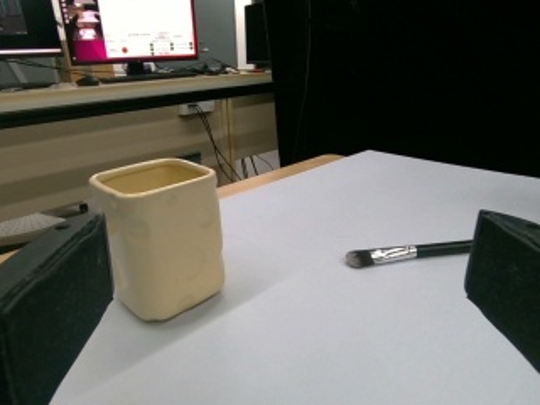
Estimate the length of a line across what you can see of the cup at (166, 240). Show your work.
Actual size ≈ 13.3 cm
Edges: (148, 160), (183, 311)
Size in pixels = √((183 - 148)² + (311 - 160)²) = 155 px
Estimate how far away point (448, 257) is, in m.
0.356
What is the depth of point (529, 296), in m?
0.072
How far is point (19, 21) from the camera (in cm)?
149.1
